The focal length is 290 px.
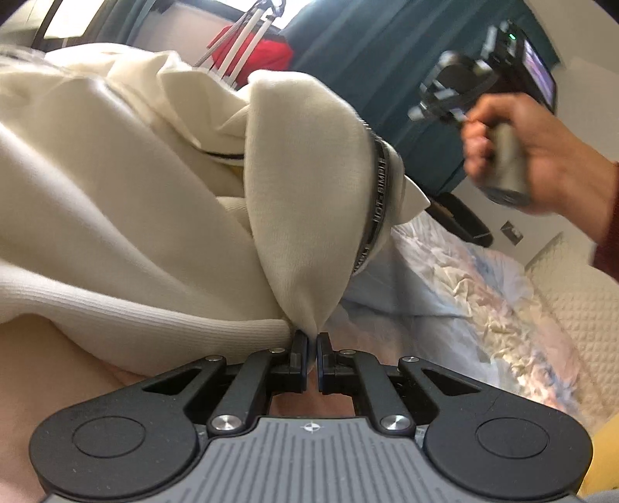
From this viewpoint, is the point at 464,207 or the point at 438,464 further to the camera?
the point at 464,207

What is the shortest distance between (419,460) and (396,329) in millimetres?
262

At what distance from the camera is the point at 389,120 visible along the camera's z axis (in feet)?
4.95

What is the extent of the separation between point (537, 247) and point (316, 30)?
1.71 m

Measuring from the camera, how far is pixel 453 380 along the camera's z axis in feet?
0.27

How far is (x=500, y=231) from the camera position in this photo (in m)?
1.54

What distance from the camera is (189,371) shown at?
8.5cm

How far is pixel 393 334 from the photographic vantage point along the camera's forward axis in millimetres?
288

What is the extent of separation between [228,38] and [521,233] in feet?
6.14

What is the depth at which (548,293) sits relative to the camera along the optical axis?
1111 millimetres

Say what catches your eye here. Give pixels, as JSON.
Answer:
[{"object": "lettered band", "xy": [377, 193]}]

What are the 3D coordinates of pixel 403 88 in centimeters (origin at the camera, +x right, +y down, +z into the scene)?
(51.8, -105.8, 137.8)

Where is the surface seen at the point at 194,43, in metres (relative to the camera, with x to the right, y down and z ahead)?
(-0.665, -1.264, 1.138)

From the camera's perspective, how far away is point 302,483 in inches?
1.72

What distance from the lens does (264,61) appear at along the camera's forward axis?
3.406ft

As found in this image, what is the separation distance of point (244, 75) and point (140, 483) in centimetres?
140.8

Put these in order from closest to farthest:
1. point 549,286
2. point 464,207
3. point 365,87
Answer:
point 549,286
point 365,87
point 464,207

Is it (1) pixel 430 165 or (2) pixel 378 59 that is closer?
(2) pixel 378 59
